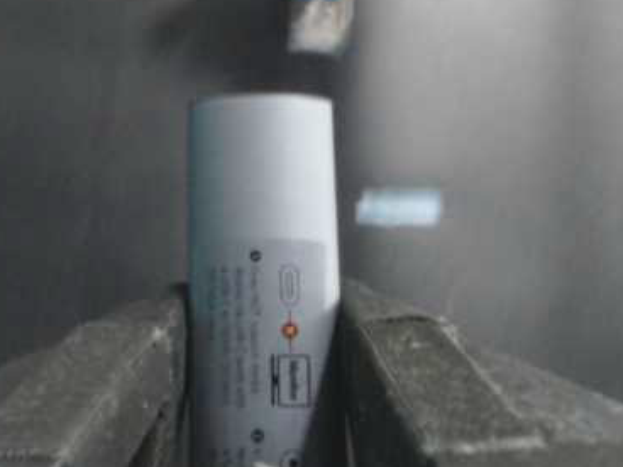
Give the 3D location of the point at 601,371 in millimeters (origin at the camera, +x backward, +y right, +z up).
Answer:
(-239, 64, -31)

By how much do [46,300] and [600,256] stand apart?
12.2cm

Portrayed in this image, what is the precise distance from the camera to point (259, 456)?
14.4cm

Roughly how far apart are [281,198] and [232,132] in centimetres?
1.2

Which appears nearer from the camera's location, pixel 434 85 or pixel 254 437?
pixel 254 437

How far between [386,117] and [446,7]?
0.100 ft

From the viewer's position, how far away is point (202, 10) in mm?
243

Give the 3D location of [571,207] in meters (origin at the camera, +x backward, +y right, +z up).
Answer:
(-0.244, 0.058, 0.006)

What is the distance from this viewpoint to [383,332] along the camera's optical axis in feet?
0.417

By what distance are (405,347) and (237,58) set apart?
0.136 meters

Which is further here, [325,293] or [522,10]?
[522,10]

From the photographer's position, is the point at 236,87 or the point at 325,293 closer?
the point at 325,293

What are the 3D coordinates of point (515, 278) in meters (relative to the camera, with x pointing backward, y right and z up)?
(-0.240, 0.045, -0.010)

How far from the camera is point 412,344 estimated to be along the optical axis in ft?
0.397

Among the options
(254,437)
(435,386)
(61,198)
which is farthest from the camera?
(61,198)

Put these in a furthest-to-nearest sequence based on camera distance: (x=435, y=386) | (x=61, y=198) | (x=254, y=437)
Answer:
(x=61, y=198) > (x=254, y=437) > (x=435, y=386)

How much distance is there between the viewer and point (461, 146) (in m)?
0.244

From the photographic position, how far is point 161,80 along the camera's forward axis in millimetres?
239

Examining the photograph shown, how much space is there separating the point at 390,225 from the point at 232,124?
0.092 meters

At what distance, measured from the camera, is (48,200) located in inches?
9.09

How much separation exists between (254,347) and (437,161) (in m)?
0.108

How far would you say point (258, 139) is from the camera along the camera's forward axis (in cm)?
15.2

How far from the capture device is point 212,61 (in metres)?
0.242
